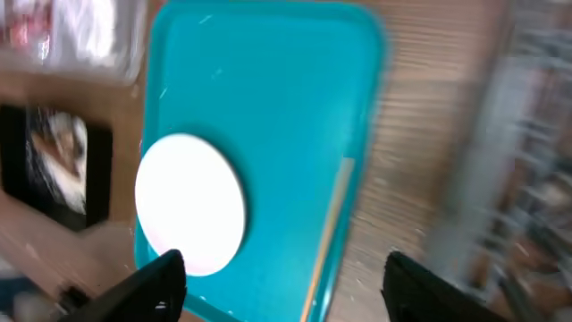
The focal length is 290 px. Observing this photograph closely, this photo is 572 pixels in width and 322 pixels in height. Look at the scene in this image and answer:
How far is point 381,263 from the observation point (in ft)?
0.98

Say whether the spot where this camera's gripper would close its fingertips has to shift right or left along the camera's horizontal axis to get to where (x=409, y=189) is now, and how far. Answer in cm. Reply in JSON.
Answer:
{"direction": "right", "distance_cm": 12.2}

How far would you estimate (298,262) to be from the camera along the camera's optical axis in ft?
1.12

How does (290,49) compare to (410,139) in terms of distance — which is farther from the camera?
(290,49)

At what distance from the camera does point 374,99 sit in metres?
0.28

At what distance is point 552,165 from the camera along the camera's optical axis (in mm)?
224

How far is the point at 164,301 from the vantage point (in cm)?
8.0

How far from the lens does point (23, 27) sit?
18.43 inches

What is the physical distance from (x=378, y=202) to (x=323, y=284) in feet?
0.38

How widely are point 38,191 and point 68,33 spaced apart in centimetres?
32.4

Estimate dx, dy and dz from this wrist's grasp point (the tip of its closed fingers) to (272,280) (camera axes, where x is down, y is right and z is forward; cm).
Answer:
(11.5, -1.4, 26.6)

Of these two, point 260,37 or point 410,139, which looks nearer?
point 410,139

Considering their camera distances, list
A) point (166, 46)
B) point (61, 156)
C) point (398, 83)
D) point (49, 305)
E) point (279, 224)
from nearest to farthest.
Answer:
1. point (398, 83)
2. point (279, 224)
3. point (166, 46)
4. point (61, 156)
5. point (49, 305)

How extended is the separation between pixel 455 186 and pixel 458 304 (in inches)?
9.18

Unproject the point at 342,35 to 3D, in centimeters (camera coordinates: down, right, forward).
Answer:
(-12.4, 5.9, 28.7)

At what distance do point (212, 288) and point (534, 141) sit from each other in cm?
40.0

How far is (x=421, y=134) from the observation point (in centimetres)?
27.0

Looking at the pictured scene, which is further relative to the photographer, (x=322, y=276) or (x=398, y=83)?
(x=322, y=276)

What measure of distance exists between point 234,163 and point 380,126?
179 mm

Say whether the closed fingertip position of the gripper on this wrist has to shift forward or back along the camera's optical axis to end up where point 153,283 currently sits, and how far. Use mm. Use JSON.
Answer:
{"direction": "back", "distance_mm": 22}

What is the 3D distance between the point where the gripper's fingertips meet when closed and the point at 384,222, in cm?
22.6

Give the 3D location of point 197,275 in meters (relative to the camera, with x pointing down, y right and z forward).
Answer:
(0.162, -0.121, 0.408)

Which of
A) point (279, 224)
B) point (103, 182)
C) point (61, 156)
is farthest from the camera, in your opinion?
point (61, 156)

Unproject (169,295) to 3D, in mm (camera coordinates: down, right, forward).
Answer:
(39, -33, 83)

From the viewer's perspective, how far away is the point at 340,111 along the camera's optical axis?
0.978 ft

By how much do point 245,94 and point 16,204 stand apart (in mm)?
641

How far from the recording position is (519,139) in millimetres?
230
